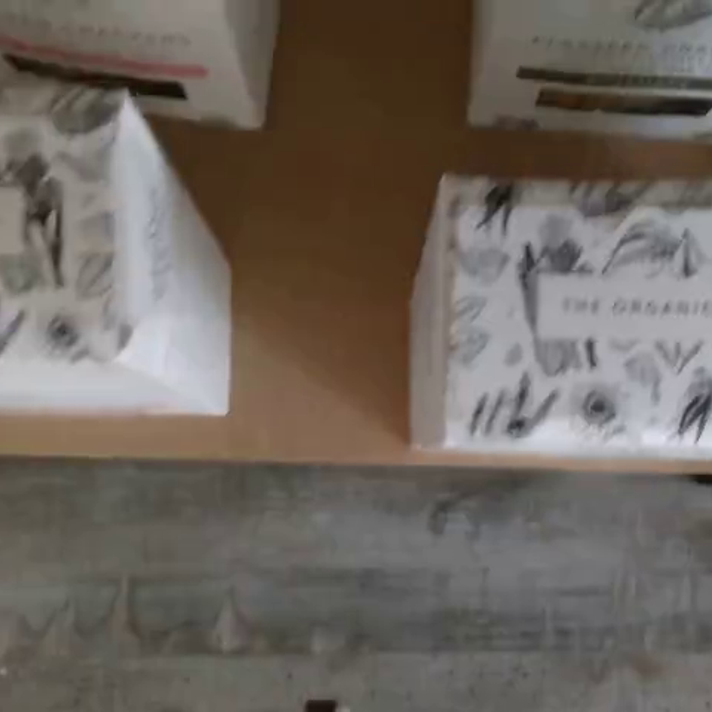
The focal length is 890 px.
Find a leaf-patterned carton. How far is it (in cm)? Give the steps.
Position in the image: (653, 319)
Edges: (641, 454), (643, 181)
Size in the image = sqrt((643 - 641)^2 + (454 - 181)^2) = 273 px
Real size: about 6.5 cm
Distance = focal length * real size / size in the image = 890 * 6.5 / 273 = 21.2 cm
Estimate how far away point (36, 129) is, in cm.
20.4
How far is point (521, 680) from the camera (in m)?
0.448
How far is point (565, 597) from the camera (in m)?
0.455
